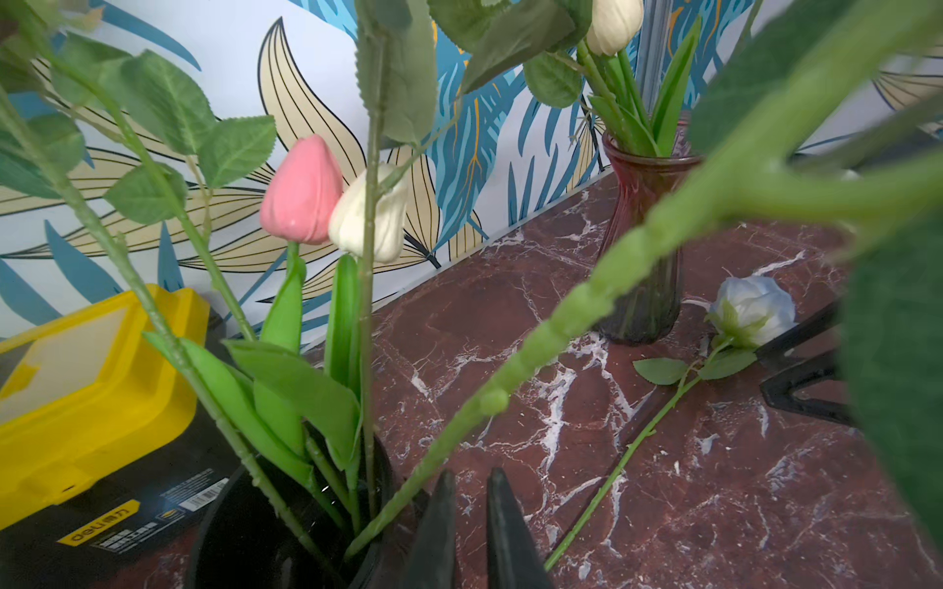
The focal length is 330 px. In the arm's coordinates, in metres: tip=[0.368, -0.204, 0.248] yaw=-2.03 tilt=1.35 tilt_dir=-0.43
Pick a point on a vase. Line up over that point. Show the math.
Vase: pixel (640, 322)
Where the gripper would land: below the image
Offset right in the image ≈ 0.163 m
Offset up in the image ≈ 0.221 m
Image right, in the arm's axes = (cos(yaw), sin(yaw)) = (cos(-2.03), sin(-2.03)) = (-0.443, -0.896)
Image up, in the arm's axes = (-sin(yaw), cos(yaw)) = (0.896, -0.443)
Move = offset right × image right + offset up × image up = 0.163 × (-0.443, -0.896) + 0.221 × (0.896, -0.443) = (0.126, -0.244) m
Target = tip + move = (0.368, -0.204) + (0.126, -0.244) = (0.494, -0.448) m
Length of the move = √(0.126² + (-0.244)²) = 0.275 m
Already lined up (within 0.02 m)? 0.275 ≥ 0.02, so no
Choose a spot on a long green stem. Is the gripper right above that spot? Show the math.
Long green stem: pixel (646, 432)
Where the gripper would land: below the image
Offset right in the image ≈ 0.140 m
Offset up in the image ≈ 0.125 m
Image right, in the arm's axes = (cos(yaw), sin(yaw)) = (cos(-2.03), sin(-2.03)) = (-0.443, -0.896)
Image up, in the arm's axes = (-sin(yaw), cos(yaw)) = (0.896, -0.443)
Move = offset right × image right + offset up × image up = 0.140 × (-0.443, -0.896) + 0.125 × (0.896, -0.443) = (0.050, -0.181) m
Target = tip + move = (0.368, -0.204) + (0.050, -0.181) = (0.418, -0.385) m
Length of the move = √(0.050² + (-0.181)²) = 0.188 m
Lined up (within 0.02 m)? 0.188 ≥ 0.02, so no
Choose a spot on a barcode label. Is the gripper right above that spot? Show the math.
Barcode label: pixel (194, 501)
Where the gripper would land: below the image
Offset right in the image ≈ -0.291 m
Offset up in the image ≈ 0.080 m
Image right, in the arm's axes = (cos(yaw), sin(yaw)) = (cos(-2.03), sin(-2.03)) = (-0.443, -0.896)
Image up, in the arm's axes = (-sin(yaw), cos(yaw)) = (0.896, -0.443)
Move = offset right × image right + offset up × image up = -0.291 × (-0.443, -0.896) + 0.080 × (0.896, -0.443) = (0.201, 0.225) m
Target = tip + move = (0.368, -0.204) + (0.201, 0.225) = (0.569, 0.021) m
Length of the move = √(0.201² + 0.225²) = 0.302 m
Lined up (within 0.02 m)? 0.302 ≥ 0.02, so no
